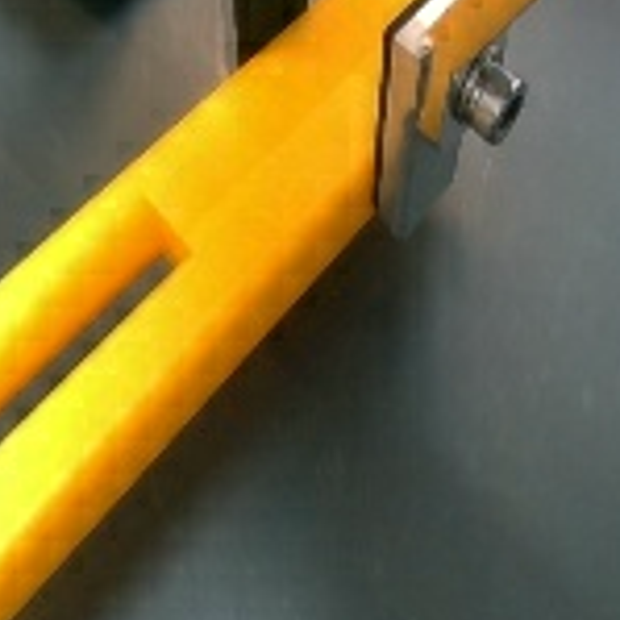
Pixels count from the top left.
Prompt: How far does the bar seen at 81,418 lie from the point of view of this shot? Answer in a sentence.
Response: The bar seen at 81,418 lies at roughly 11.9 cm from the camera.

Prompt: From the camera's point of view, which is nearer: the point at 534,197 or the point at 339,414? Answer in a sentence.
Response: From the camera's viewpoint, the closer of the point at 534,197 and the point at 339,414 is the point at 339,414.

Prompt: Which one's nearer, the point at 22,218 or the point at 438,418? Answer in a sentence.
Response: Comparing how far the point at 22,218 and the point at 438,418 are from the camera, the nearer is the point at 438,418.

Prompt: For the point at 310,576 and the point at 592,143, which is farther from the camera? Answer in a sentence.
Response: Between the point at 592,143 and the point at 310,576, the one that lies farther from the camera is the point at 592,143.

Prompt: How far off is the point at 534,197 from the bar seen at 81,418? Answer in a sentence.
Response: The segment joining the bar seen at 81,418 and the point at 534,197 has a length of 11.6 cm.

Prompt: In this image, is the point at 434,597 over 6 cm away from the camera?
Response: Yes

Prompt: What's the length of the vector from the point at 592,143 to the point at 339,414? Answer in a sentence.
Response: The real-world distance between the point at 592,143 and the point at 339,414 is approximately 9.1 cm.

